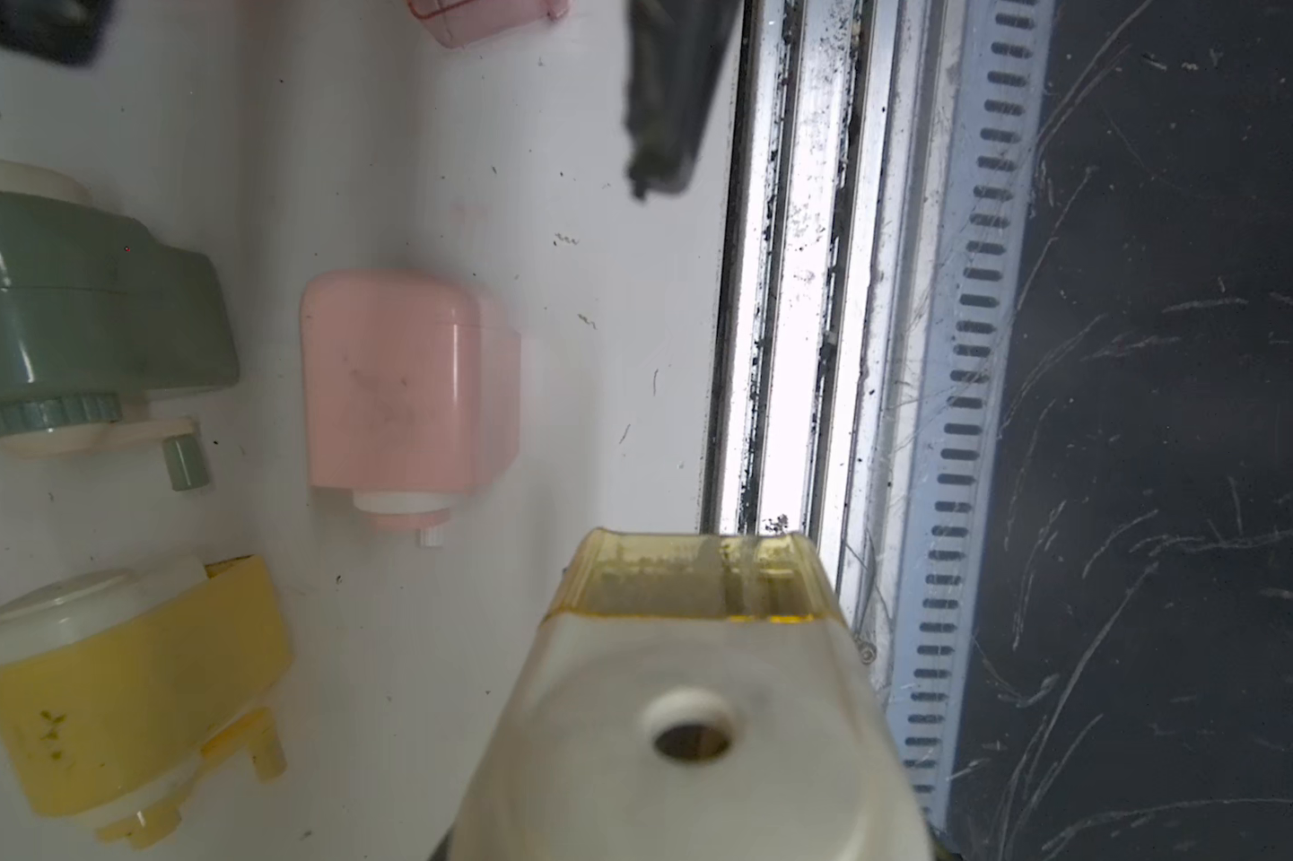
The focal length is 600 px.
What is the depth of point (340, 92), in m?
0.241
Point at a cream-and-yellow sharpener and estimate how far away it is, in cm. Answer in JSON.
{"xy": [128, 665], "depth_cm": 19.2}
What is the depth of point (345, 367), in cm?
18.0
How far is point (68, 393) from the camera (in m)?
0.183
